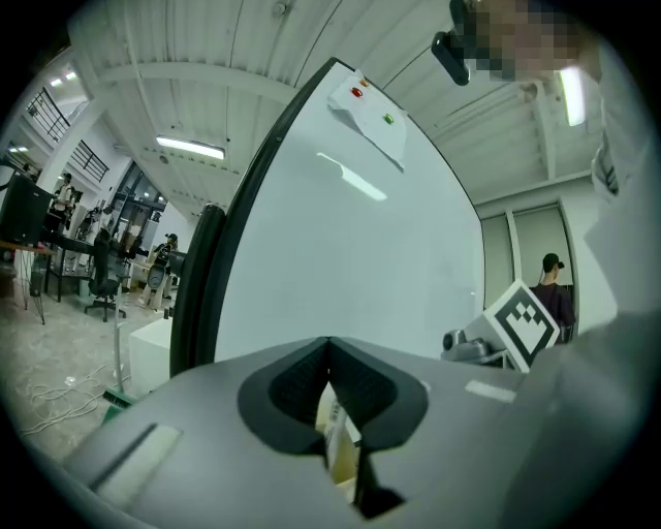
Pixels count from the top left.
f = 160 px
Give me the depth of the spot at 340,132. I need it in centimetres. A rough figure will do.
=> It's about 20 centimetres away.
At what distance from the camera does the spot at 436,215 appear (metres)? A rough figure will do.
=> About 0.33 metres from the camera.
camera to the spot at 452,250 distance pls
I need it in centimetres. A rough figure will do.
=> Looks like 37 centimetres.
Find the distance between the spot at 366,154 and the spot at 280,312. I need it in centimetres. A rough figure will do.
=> About 26 centimetres.
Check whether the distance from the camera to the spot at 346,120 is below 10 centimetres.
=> No
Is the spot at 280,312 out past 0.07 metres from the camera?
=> Yes
